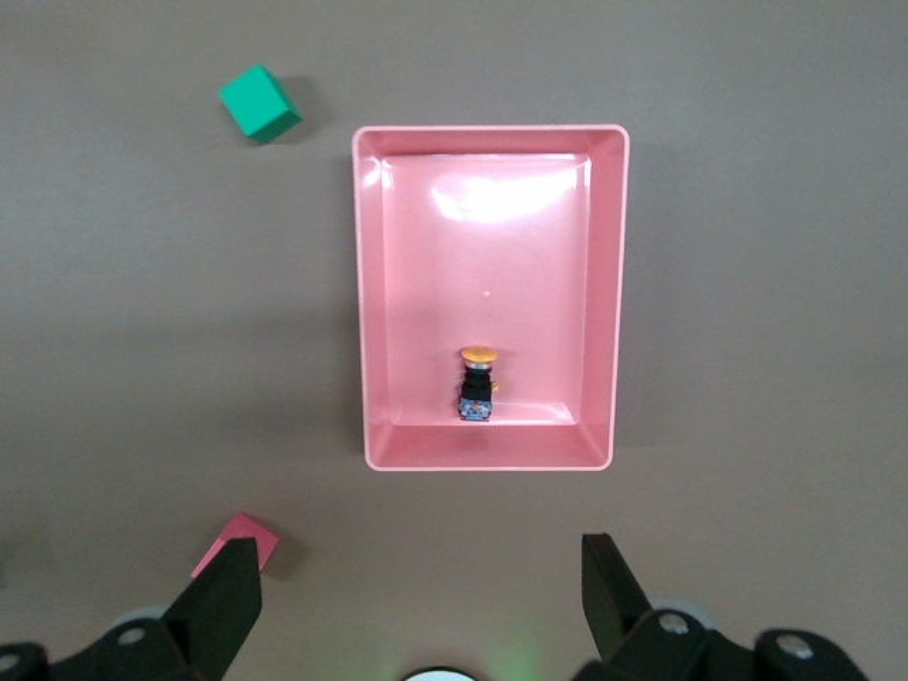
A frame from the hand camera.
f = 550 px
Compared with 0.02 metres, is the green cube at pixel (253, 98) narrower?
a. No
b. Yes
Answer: a
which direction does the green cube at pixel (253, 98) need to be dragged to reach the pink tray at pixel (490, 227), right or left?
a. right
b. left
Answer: a
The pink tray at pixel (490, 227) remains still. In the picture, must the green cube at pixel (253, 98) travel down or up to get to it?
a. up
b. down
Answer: b
